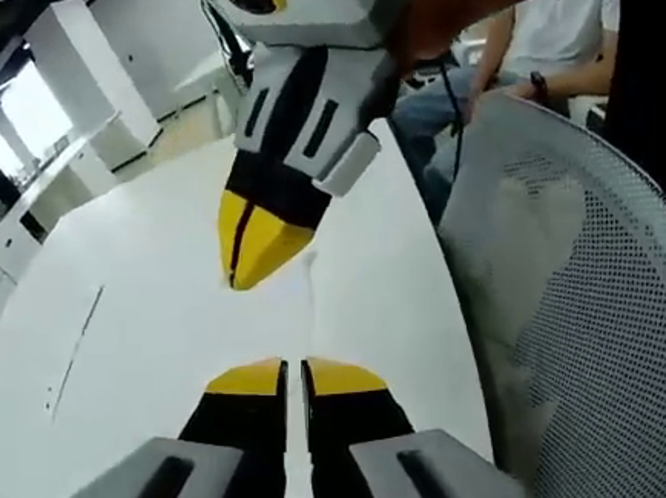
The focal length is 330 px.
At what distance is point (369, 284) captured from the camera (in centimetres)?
34.8

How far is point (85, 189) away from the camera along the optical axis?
2.296 metres

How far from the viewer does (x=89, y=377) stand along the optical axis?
14.24 inches

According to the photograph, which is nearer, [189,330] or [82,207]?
[189,330]

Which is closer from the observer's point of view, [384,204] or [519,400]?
[519,400]

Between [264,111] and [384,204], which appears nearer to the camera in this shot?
[264,111]

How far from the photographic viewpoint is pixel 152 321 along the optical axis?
16.10 inches

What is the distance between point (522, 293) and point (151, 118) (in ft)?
15.155

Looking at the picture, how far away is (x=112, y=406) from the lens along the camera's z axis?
319 mm

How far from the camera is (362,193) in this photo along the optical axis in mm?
449

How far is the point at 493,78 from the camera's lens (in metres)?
0.779

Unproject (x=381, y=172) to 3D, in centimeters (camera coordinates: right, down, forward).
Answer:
(7.3, -11.1, 46.7)

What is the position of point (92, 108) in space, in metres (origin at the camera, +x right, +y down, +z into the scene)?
(-2.951, -1.686, 2.929)

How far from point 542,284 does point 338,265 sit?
228mm

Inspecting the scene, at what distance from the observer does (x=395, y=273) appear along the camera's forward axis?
34.7 centimetres

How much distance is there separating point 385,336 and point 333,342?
52 mm

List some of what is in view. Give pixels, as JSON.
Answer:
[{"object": "white shirt", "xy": [573, 8]}, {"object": "clear plastic zip bag", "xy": [309, 287]}]

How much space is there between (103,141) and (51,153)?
1.416 m
